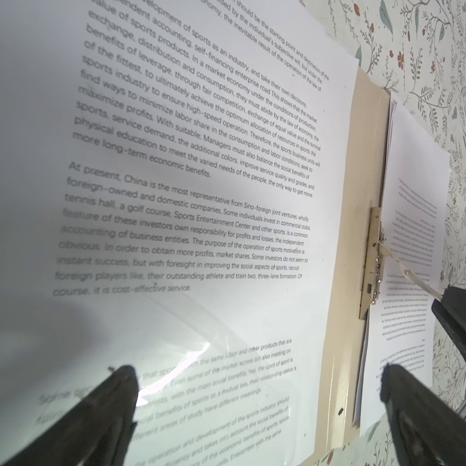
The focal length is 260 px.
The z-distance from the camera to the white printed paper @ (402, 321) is 12.4 in.
